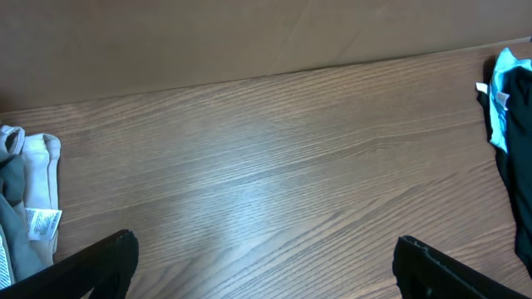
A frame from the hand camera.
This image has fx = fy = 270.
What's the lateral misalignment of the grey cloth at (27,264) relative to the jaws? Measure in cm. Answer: Left 23 centimetres.
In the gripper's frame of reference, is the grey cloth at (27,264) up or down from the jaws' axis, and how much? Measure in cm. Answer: Down 14 centimetres.
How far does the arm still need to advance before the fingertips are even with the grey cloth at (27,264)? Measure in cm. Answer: 11 centimetres.
